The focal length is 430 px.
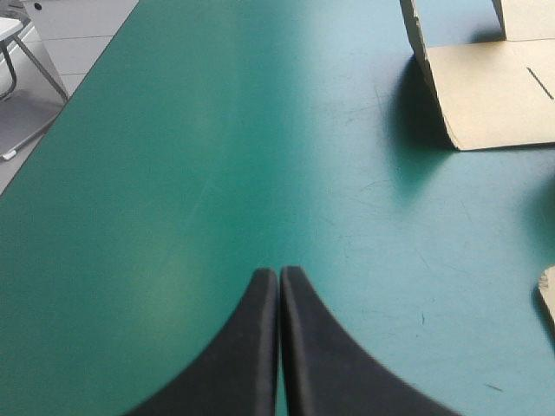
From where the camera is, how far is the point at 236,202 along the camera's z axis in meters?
0.36

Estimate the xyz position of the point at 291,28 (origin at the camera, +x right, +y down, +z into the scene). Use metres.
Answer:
(0.024, -0.214, 0.581)

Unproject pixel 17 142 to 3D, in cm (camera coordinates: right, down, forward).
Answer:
(-112.3, -19.4, 190.1)

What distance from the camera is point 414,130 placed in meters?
0.41

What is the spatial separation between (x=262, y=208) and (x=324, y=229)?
0.183 feet

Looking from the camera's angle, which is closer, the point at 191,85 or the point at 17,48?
the point at 191,85

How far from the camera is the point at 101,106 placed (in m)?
0.49

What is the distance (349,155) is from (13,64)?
2623 mm

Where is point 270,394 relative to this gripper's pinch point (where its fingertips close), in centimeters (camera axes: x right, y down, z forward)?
(-0.2, 0.0, -5.4)

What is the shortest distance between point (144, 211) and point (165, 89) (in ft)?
0.63

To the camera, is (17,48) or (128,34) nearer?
(128,34)

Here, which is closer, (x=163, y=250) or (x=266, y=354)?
(x=266, y=354)

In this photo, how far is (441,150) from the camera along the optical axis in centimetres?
38.3

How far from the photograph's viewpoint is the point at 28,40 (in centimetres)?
242.8

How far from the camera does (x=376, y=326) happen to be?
0.27 metres

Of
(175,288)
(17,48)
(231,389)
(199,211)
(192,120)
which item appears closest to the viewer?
(231,389)

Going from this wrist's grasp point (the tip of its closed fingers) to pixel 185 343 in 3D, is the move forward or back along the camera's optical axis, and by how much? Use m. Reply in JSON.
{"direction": "forward", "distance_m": 0.159}

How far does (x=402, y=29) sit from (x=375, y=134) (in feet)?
0.71

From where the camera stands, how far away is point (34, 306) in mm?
309

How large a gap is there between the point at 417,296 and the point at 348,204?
0.09 m

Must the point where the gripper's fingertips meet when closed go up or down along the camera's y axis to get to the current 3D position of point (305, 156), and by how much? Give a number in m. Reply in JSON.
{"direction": "up", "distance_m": 0.059}

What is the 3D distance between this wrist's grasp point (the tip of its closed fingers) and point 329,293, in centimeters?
18.3

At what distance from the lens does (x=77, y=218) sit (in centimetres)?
36.6

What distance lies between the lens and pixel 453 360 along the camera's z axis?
25.6cm

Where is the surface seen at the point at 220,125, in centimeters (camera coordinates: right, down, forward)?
(-5.5, -6.3, 44.1)

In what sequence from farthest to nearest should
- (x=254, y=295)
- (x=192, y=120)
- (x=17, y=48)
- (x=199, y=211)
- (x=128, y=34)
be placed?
1. (x=17, y=48)
2. (x=128, y=34)
3. (x=192, y=120)
4. (x=199, y=211)
5. (x=254, y=295)

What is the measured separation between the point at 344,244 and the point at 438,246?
0.07 metres
